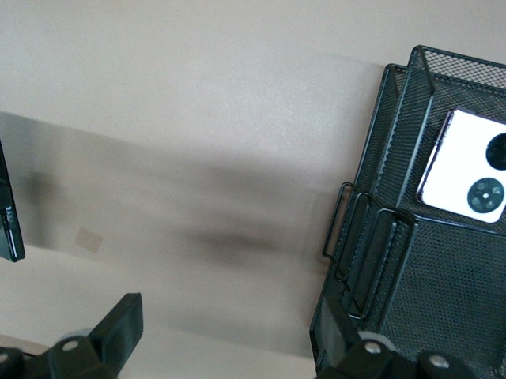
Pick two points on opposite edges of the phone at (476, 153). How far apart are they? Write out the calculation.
Real size ≈ 8.3 cm
Edges: (456, 212), (488, 119)
Size in the image = √((488 − 456)² + (212 − 119)²) = 98 px
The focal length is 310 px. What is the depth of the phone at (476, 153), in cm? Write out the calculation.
Depth = focal length × real size / size in the image = 310 × 8.3 / 98 = 26.3 cm
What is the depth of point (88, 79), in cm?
33.7
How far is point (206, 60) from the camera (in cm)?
33.1
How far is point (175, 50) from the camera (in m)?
0.33
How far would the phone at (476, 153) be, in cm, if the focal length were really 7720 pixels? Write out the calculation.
Depth = focal length × real size / size in the image = 7720 × 8.3 / 98 = 653.8 cm
